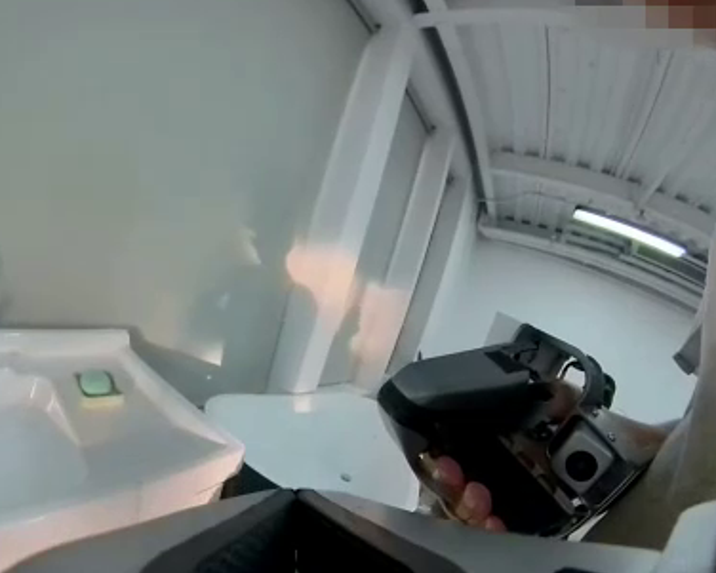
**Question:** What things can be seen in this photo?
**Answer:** White basins, a small green block, a black device, a hand, a ceiling light, walls and beams

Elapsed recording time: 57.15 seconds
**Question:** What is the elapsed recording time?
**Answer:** 57.15 seconds

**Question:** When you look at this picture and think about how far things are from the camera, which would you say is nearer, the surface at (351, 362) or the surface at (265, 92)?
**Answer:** surface at (265, 92)

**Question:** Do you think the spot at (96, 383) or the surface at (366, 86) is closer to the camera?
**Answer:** spot at (96, 383)

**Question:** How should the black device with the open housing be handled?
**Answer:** Grip its outer casing firmly and avoid touching the exposed parts inside.

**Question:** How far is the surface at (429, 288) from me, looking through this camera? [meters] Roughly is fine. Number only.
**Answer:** 3.0

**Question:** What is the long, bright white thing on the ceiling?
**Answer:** It is a tube-style ceiling light that is switched on.

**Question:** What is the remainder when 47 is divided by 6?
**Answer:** The remainder is 5, because 6 times 7 is 42 and 47 minus 42 is 5.

